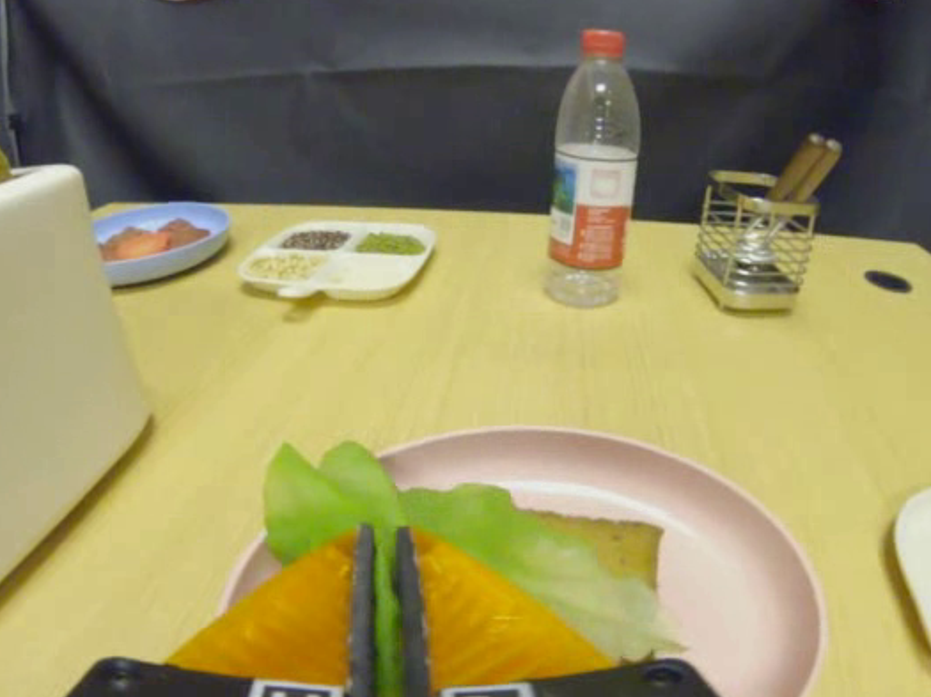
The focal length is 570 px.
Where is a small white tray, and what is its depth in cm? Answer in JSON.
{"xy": [344, 275], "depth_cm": 47.9}
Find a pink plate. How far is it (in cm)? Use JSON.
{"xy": [738, 586], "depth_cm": 16.0}
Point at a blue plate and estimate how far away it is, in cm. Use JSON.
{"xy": [132, 270], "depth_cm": 47.8}
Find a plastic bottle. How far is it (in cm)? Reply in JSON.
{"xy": [596, 133], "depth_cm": 38.4}
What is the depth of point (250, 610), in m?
0.093
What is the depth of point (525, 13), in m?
0.673
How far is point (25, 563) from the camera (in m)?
0.178
